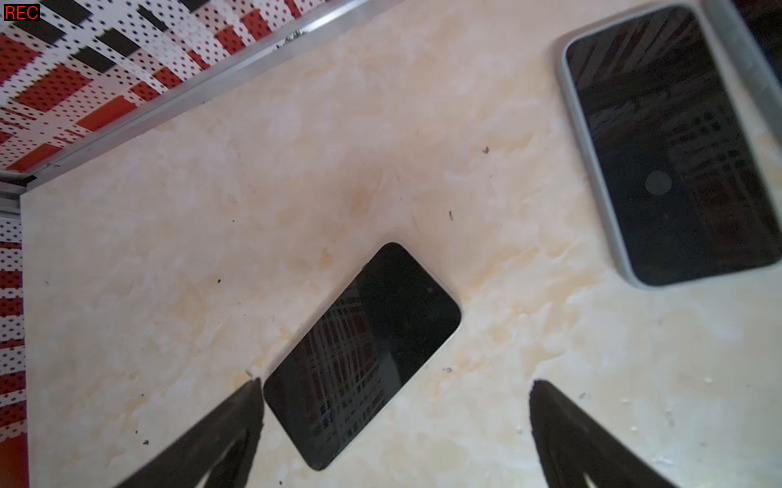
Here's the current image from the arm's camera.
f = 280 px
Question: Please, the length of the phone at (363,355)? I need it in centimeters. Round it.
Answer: roughly 14 cm

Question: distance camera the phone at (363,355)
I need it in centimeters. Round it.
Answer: roughly 18 cm

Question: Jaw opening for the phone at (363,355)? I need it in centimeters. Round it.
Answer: roughly 7 cm

